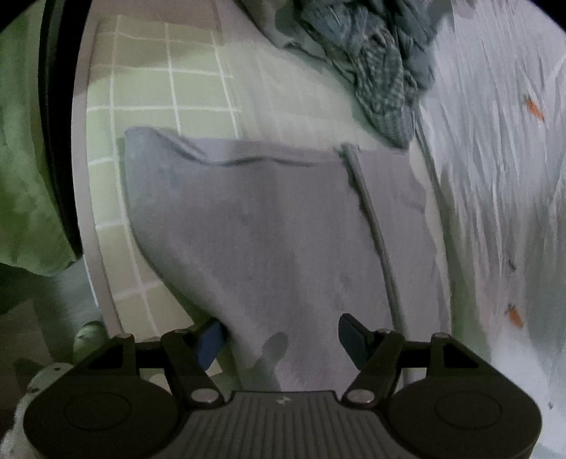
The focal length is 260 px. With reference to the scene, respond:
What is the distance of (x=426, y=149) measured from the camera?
46.9 cm

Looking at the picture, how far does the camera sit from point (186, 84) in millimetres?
153

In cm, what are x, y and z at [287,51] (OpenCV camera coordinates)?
(0.7, -23.0, 23.1)

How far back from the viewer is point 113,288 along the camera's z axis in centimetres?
11.6

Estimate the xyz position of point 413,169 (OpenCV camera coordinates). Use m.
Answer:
(0.239, -0.158, 0.423)

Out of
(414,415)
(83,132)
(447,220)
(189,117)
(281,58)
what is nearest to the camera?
(414,415)

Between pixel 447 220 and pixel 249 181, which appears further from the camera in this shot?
pixel 447 220

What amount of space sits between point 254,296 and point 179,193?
8.1 cm

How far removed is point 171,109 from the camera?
14.6 centimetres

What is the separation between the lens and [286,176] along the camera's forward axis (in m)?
0.20

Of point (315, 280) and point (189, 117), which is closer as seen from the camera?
point (189, 117)

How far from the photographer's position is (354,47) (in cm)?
21.8

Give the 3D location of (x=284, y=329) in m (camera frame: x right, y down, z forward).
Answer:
(0.002, 0.053, 0.187)

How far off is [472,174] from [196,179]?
1.756ft

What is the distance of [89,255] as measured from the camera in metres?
0.11

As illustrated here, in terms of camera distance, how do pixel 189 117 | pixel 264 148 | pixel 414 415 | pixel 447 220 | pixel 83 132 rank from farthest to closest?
pixel 447 220 > pixel 264 148 > pixel 189 117 > pixel 83 132 > pixel 414 415

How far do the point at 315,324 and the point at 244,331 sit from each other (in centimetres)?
7.7

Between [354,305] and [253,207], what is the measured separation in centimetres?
14.1

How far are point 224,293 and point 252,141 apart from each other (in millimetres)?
113

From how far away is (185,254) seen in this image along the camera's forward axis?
13.7 cm

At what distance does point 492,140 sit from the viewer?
36.9 centimetres

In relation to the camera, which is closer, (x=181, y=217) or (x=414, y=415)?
(x=414, y=415)
